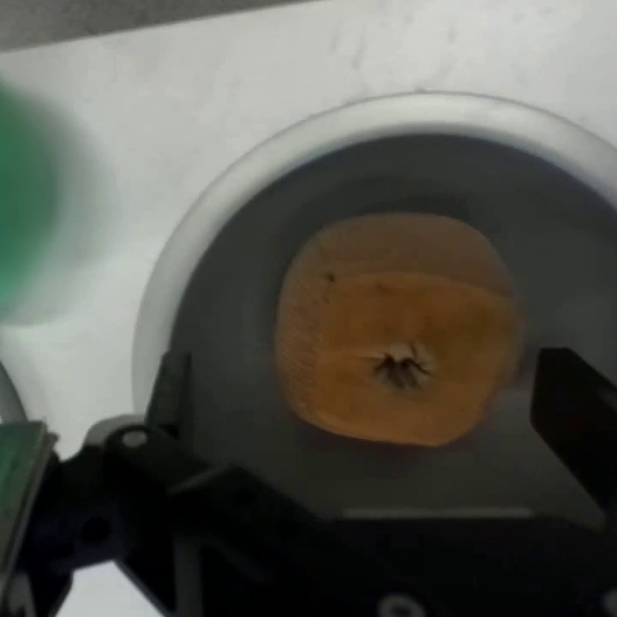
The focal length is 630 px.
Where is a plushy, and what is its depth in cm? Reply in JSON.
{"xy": [399, 334], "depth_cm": 17.0}
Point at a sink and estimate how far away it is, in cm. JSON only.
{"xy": [600, 257], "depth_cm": 16.9}
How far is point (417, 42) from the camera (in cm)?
16.9
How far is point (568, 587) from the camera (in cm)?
8.4
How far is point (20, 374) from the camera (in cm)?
19.9
